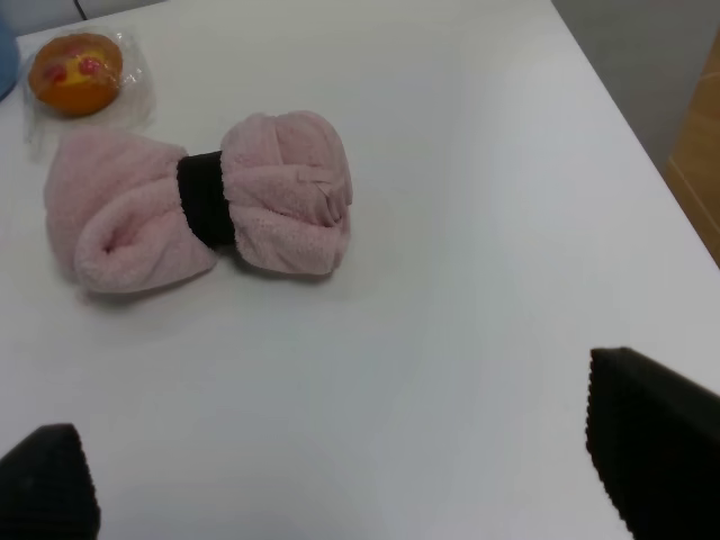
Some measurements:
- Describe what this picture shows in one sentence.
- A pink fluffy cloth held by a black band lies on a white table near a clear-wrapped, round orange-brown item, with dark gripper parts at the lower corners.
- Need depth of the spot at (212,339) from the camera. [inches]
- 15.4 inches
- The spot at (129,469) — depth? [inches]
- 13.7 inches
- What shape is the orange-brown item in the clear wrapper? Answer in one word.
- Round
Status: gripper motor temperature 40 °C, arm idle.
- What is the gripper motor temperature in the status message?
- 40 °C
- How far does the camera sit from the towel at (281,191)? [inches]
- 14.4 inches
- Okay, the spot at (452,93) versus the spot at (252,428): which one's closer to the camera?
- the spot at (252,428)
